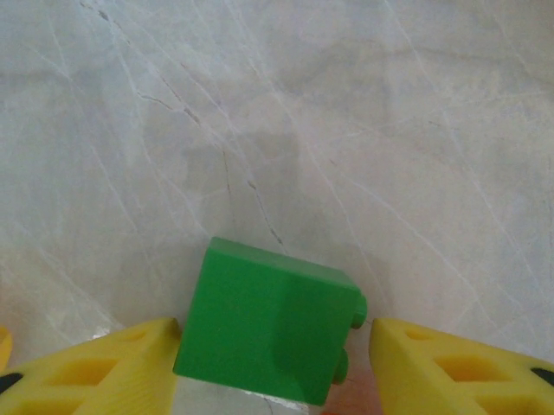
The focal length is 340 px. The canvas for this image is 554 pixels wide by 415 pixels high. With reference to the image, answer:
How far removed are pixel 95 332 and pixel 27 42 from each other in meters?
0.08

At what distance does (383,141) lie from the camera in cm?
9.3

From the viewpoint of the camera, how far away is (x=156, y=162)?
8.9 centimetres

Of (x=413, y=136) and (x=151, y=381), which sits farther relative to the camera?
(x=413, y=136)

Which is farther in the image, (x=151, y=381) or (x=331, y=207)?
(x=331, y=207)

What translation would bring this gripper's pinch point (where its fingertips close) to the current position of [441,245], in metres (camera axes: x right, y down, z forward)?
(0.048, -0.025, 0.005)

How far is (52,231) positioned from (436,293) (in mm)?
108

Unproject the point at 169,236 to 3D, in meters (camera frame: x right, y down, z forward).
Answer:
(-0.027, 0.007, 0.091)

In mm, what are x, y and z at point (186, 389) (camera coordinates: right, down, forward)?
(-24, 51, 96)

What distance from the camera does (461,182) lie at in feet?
0.32

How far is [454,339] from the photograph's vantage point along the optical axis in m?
0.07

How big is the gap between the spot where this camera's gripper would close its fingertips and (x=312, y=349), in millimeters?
15

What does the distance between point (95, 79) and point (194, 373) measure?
0.08 metres

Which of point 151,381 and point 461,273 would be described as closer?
point 151,381

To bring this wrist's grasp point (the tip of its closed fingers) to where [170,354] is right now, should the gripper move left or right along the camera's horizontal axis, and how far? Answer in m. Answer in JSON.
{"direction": "left", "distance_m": 0.026}

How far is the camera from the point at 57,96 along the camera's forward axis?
0.09m

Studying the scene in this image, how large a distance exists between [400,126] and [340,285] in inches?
1.85

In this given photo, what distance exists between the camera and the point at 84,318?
91 mm

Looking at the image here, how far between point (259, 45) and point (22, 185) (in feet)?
0.23

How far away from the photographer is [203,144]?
89 mm

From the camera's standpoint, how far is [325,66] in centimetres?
9.0

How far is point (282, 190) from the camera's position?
92 mm

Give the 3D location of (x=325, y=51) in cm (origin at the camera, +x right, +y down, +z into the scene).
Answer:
(1.4, -4.2, 9.0)

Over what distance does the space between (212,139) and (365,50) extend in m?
0.05
